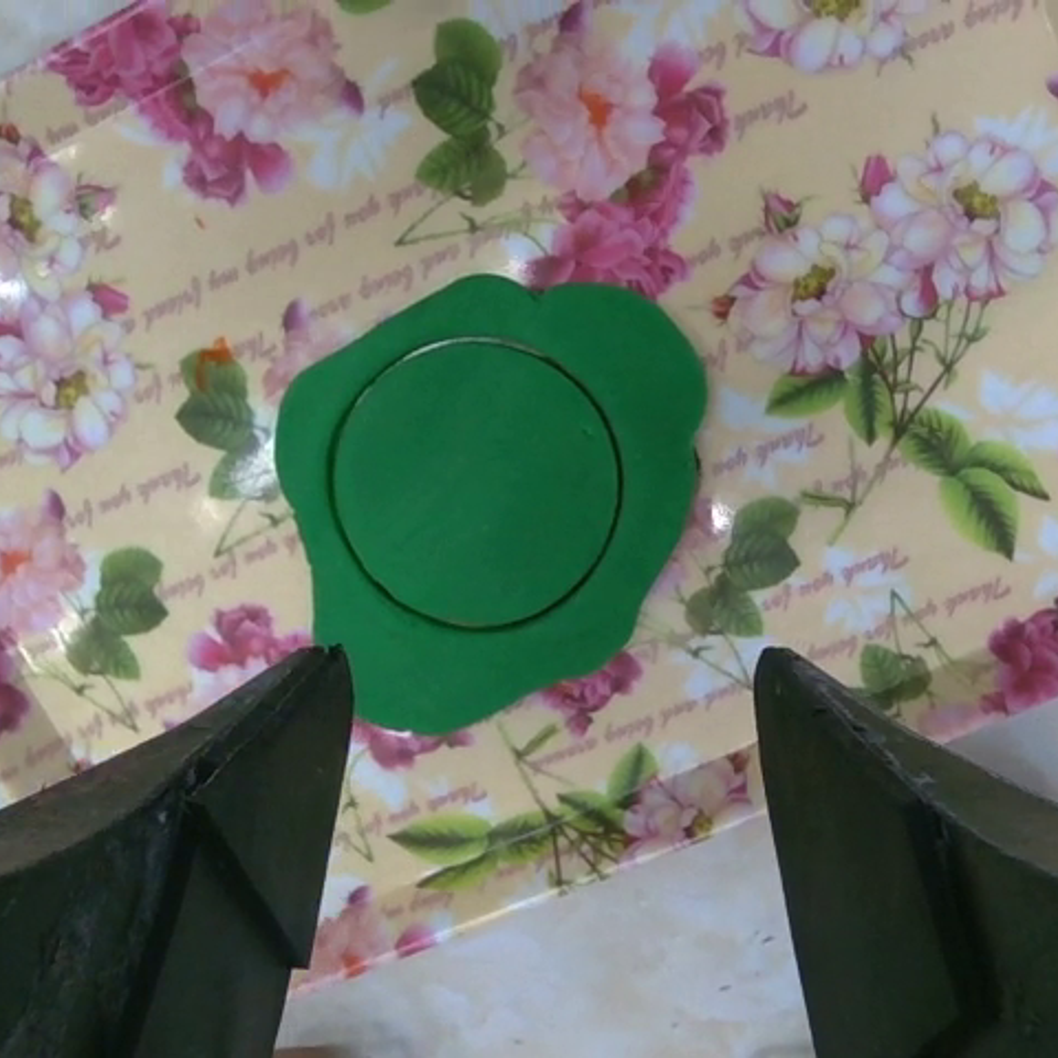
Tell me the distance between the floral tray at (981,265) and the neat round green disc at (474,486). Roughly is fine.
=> 12 cm
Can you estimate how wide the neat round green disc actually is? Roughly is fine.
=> 6 cm
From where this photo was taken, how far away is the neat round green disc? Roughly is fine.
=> 21 cm
